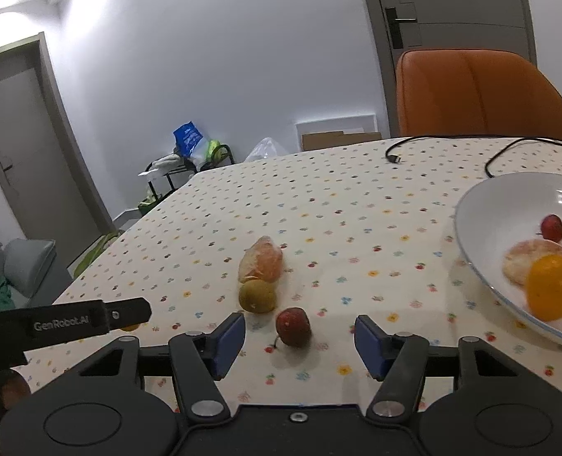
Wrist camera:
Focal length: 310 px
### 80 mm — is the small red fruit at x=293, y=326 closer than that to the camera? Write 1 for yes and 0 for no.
0

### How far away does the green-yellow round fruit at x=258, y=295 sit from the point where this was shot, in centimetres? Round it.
about 21 cm

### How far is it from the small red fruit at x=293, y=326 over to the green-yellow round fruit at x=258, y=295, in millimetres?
about 42 mm

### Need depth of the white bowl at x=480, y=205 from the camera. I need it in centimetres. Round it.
about 21 cm

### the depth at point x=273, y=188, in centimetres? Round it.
about 42 cm

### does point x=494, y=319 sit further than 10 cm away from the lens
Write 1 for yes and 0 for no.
1

